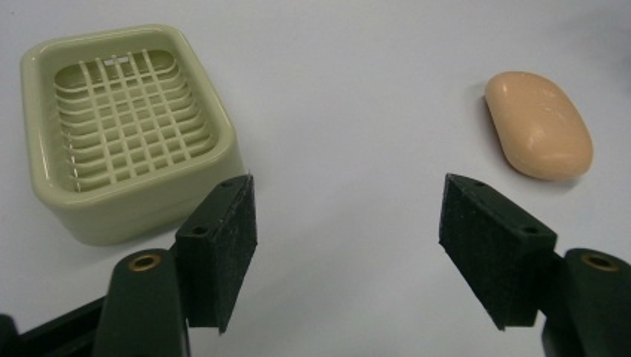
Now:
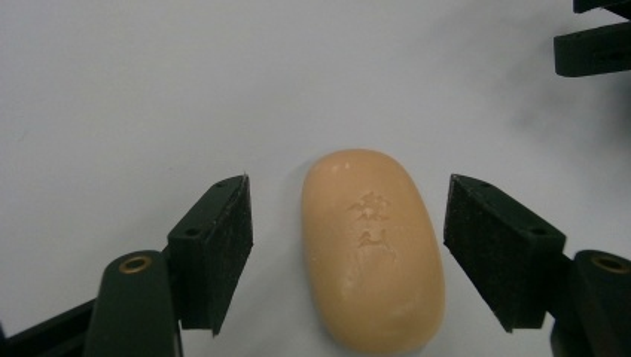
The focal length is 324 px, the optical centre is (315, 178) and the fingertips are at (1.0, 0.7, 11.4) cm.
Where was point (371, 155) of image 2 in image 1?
[534, 75]
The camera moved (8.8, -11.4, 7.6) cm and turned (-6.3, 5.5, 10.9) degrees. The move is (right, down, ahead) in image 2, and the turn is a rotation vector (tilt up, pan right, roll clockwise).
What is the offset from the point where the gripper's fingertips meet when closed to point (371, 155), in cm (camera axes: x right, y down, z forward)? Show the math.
Match in image 1: (534, 75)
Lens distortion: small
With the camera's turn undone = (534, 75) rotated by (6.3, -5.5, -10.9) degrees = (475, 4)
Disparity in y = 4 − 155 = -151 px
Pixels from centre = 4 − 178 = -174 px
Depth = (focal length × move down − pixels from centre × move ahead) ÷ disparity = (324 × (-11.4) − (-174) × 7.6) ÷ (-151) = (-3693.6 − (-1322.4)) ÷ (-151) = -2371.2 ÷ (-151) = 15.7 cm
Right of the camera = (x − centre x) × depth ÷ focal length = (371 − 315) × 15.7 ÷ 324 = 2.7 cm
Down from the camera = (y − centre y) × depth ÷ focal length = (155 − 178) × 15.7 ÷ 324 = -1.1 cm
From the fingertips = (right, down, depth) − fingertips = (2.7, -1.1, 15.7) − (1.0, 0.7, 11.4) = (1.7, -1.8, 4.3) cm
Would closing now pinch that exact spot? no
